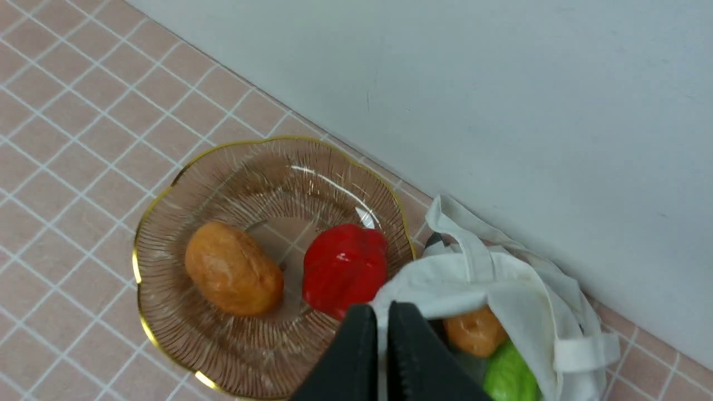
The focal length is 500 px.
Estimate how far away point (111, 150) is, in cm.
49.3
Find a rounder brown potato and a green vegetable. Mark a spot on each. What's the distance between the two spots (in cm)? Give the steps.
Rounder brown potato: at (234, 272), depth: about 42.9 cm
Green vegetable: at (508, 383), depth: about 43.1 cm
Gap across the image: about 25.2 cm
Depth gap = 43.1 - 42.9 = 0.2 cm
Distance = sqrt(gap across the image^2 + depth gap^2) = sqrt(25.2^2 + 0.2^2) = 25.2 cm
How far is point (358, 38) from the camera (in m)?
0.39
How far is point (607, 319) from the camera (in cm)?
52.8
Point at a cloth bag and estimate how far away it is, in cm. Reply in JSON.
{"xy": [471, 276], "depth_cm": 39.4}
